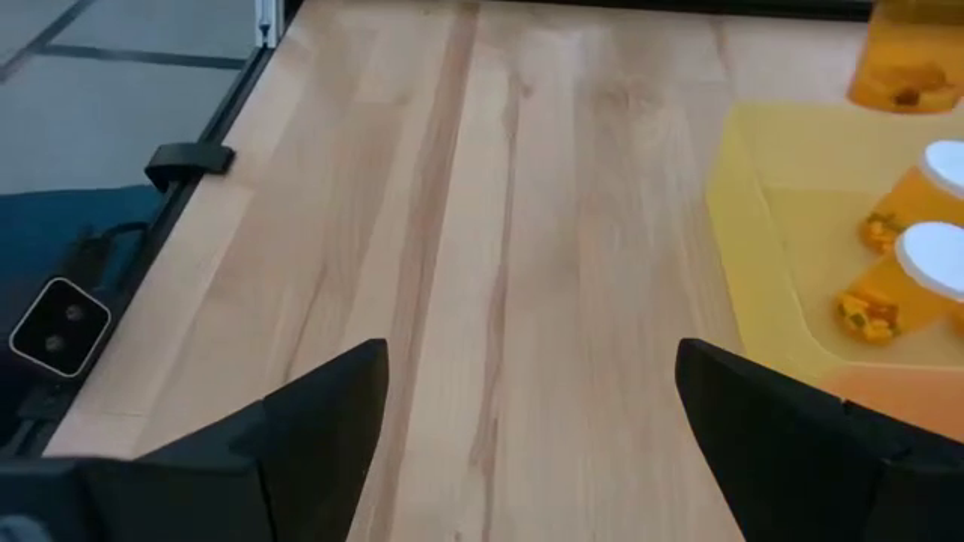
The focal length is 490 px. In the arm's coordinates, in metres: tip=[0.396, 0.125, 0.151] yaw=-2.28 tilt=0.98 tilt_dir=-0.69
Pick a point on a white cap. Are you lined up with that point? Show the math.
White cap: pixel (928, 249)
Spot straight below the gripper: (511, 502)
Error right in the image ≈ 0.214 m
Error up in the image ≈ 0.107 m
Image right, in the arm's axes = (cos(yaw), sin(yaw)) = (cos(-2.28), sin(-2.28)) = (-0.651, -0.759)
Image up, in the arm's axes = (-sin(yaw), cos(yaw)) = (0.759, -0.651)
Move = error right * image right + error up * image up = 0.214 * (-0.651, -0.759) + 0.107 * (0.759, -0.651) = (-0.058, -0.232) m
Target = tip + move = (0.396, 0.125) + (-0.058, -0.232) = (0.338, -0.107) m
Distance to move = sqrt((-0.058)^2 + (-0.232)^2) = 0.239 m
Lined up (within 0.02 m)? 0.239 >= 0.02, so no
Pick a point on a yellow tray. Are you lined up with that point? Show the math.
Yellow tray: pixel (811, 158)
Spot straight below the gripper: (511, 502)
Error right in the image ≈ 0.215 m
Error up in the image ≈ 0.216 m
Image right, in the arm's axes = (cos(yaw), sin(yaw)) = (cos(-2.28), sin(-2.28)) = (-0.651, -0.759)
Image up, in the arm's axes = (-sin(yaw), cos(yaw)) = (0.759, -0.651)
Move = error right * image right + error up * image up = 0.215 * (-0.651, -0.759) + 0.216 * (0.759, -0.651) = (0.024, -0.304) m
Target = tip + move = (0.396, 0.125) + (0.024, -0.304) = (0.420, -0.179) m
Distance to move = sqrt(0.024^2 + (-0.304)^2) = 0.305 m
Lined up (within 0.02 m)? 0.305 >= 0.02, so no
